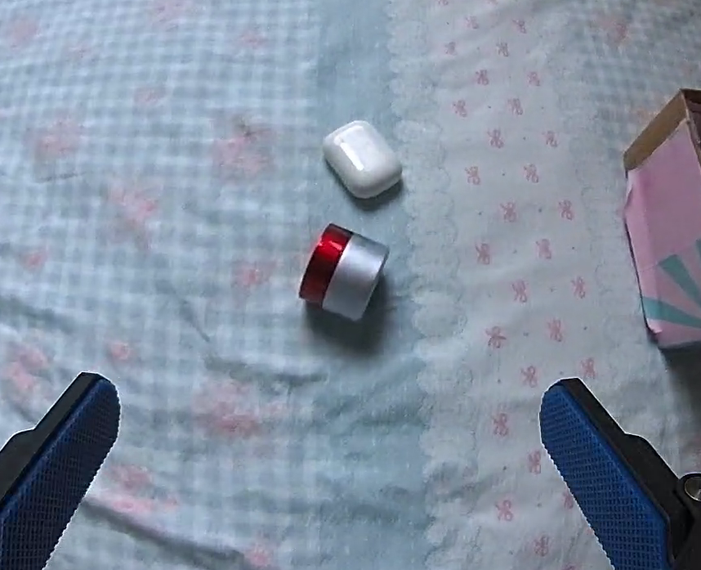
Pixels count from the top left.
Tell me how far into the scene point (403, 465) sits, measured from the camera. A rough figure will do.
About 31 cm
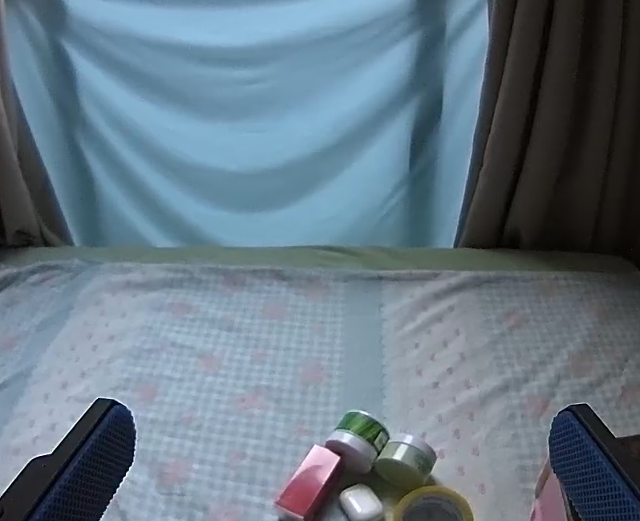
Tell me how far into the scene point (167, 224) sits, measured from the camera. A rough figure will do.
About 132 cm
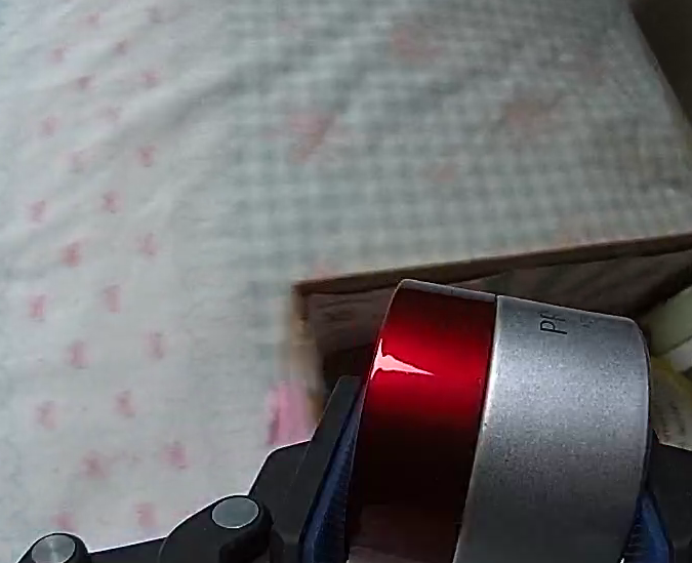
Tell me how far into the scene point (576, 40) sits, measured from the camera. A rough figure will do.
About 51 cm
